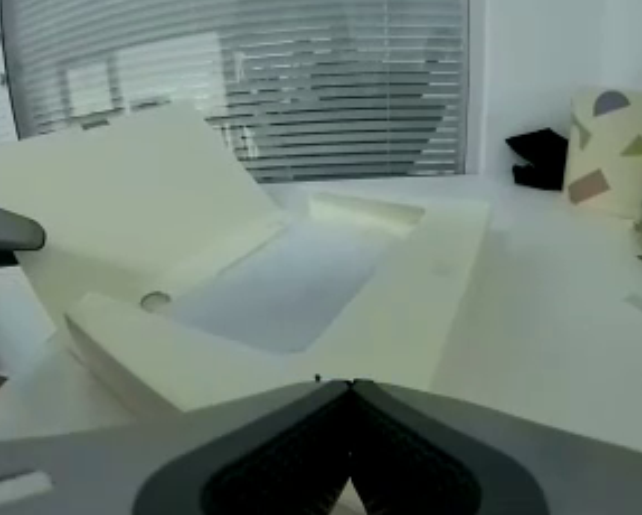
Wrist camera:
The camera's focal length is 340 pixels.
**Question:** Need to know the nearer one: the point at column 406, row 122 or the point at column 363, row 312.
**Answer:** point at column 363, row 312

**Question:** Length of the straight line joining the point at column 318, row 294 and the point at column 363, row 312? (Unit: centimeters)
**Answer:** 11.7

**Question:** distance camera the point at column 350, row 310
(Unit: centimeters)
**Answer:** 19.8

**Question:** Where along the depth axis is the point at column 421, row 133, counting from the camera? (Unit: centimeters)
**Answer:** 61.7

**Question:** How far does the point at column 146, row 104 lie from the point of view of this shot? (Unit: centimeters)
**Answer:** 64.4

